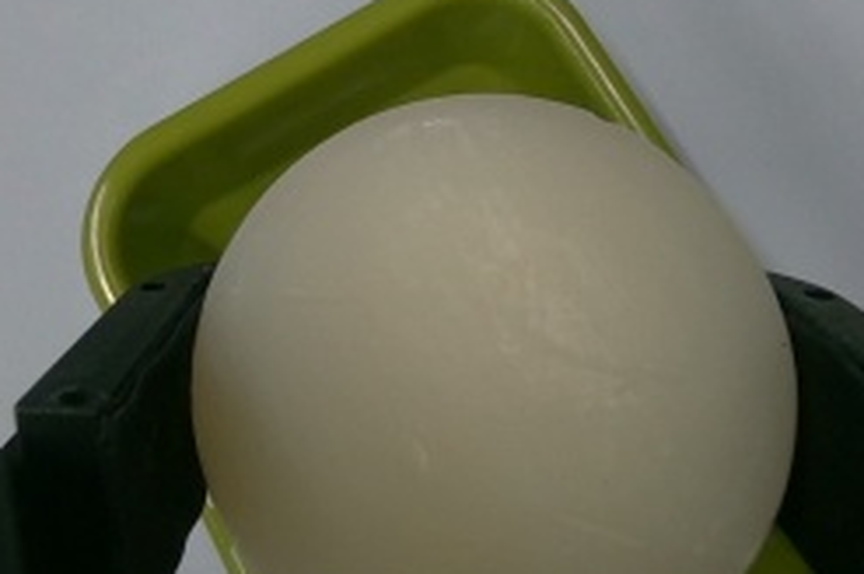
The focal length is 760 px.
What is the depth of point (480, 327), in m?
0.07
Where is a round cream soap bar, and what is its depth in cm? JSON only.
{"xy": [494, 376], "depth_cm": 7.1}
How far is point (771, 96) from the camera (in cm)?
15.6
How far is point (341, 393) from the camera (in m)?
0.07
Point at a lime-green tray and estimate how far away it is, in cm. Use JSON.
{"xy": [473, 29], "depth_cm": 13.6}
